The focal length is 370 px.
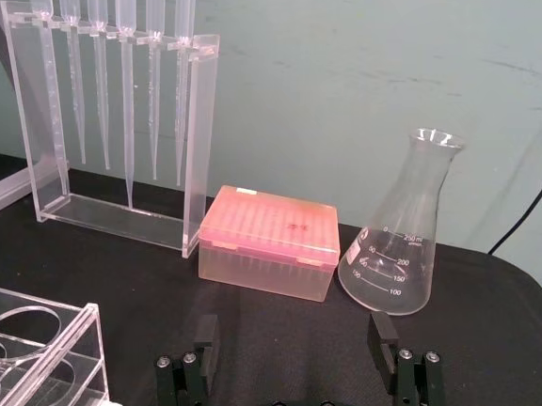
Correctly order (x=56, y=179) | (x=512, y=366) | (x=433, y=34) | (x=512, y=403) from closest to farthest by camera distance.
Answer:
1. (x=512, y=403)
2. (x=512, y=366)
3. (x=56, y=179)
4. (x=433, y=34)

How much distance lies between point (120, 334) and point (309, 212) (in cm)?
18.9

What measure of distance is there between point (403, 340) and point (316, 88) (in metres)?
0.486

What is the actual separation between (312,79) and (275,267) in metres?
0.451

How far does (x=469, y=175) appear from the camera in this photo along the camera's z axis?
738 mm

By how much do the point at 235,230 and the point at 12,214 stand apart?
240 mm

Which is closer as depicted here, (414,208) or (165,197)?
(414,208)

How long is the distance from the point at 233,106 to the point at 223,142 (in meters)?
0.076

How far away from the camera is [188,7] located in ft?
0.862

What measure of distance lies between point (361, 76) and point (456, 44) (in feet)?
0.523

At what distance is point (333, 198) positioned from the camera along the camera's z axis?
0.780 meters

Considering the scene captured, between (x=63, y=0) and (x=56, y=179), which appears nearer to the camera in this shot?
(x=63, y=0)

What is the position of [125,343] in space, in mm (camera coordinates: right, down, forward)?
(-103, 100, 258)

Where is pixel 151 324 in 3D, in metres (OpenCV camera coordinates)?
(-0.090, 0.092, 0.275)

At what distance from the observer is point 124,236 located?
0.361 meters

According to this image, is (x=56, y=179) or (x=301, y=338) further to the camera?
(x=56, y=179)

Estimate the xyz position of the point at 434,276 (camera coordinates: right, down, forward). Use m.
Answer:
(0.173, 0.078, 0.392)

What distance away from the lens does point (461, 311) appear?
35.3cm

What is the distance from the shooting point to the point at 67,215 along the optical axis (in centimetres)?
36.8

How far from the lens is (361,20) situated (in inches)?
24.17

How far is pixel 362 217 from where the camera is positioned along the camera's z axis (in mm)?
804

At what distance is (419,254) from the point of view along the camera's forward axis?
30.6 centimetres

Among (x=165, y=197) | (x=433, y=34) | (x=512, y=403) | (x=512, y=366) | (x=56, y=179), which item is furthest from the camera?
(x=433, y=34)
